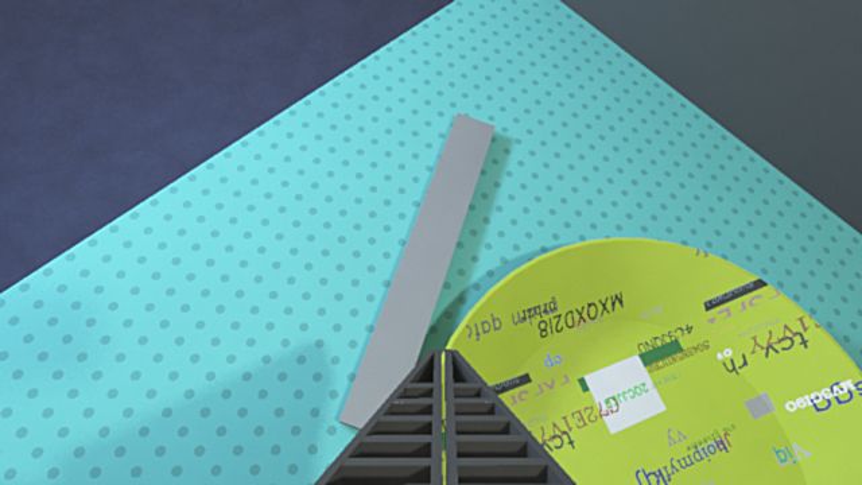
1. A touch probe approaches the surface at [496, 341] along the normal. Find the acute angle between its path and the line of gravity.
37 deg
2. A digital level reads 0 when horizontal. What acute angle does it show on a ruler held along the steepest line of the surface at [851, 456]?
37 deg
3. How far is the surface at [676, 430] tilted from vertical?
90 deg
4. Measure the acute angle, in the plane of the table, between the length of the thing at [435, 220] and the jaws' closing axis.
72 deg
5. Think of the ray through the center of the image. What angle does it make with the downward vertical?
27 deg
